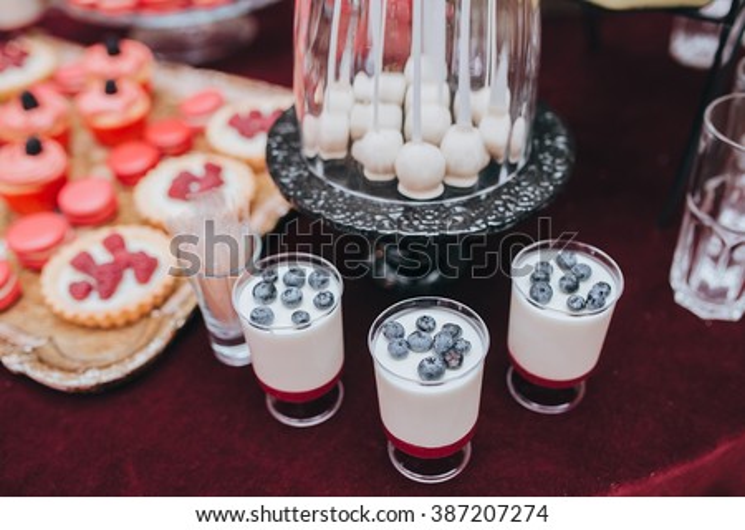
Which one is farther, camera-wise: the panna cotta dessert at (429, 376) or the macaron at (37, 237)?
The farther one is the macaron.
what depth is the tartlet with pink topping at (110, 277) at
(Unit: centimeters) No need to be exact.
70 cm from the camera.
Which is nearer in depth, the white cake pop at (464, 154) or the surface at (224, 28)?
The white cake pop at (464, 154) is in front.
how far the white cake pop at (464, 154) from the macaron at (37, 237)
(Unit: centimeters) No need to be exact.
Around 28 cm, point to point.
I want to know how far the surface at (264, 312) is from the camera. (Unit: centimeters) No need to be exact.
62 cm, roughly.
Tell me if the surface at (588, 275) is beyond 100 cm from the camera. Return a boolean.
false
